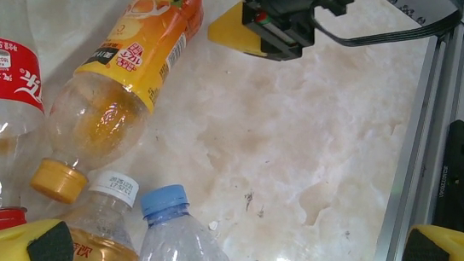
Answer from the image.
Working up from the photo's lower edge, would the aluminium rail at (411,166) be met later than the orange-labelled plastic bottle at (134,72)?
no

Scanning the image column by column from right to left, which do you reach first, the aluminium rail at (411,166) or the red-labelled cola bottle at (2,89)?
the aluminium rail

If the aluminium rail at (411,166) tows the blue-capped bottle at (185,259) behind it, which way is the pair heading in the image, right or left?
right

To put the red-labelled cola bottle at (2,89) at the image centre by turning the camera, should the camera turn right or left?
left

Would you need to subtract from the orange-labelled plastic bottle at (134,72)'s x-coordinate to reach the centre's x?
no

